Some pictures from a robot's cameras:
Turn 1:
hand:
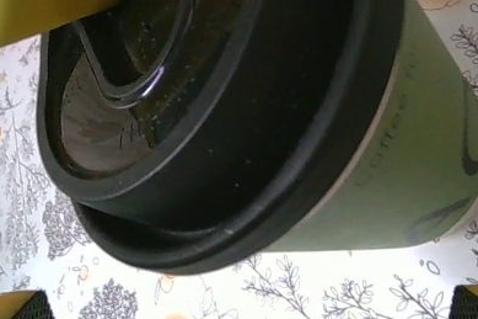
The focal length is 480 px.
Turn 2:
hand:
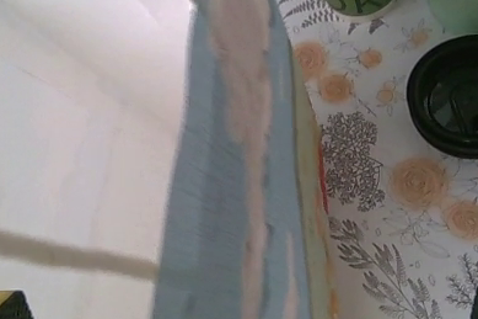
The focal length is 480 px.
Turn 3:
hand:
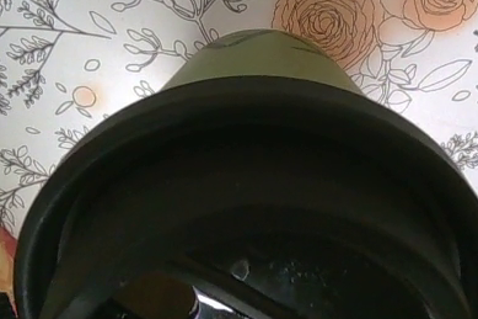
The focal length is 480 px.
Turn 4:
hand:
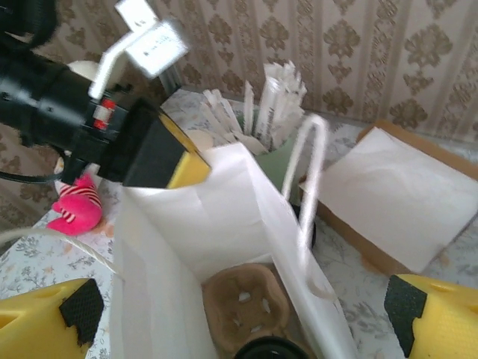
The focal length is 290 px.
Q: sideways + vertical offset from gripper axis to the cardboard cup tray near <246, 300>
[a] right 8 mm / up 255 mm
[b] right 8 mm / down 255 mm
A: b
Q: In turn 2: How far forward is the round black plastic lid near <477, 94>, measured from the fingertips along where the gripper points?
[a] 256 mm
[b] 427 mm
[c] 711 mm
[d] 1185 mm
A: a
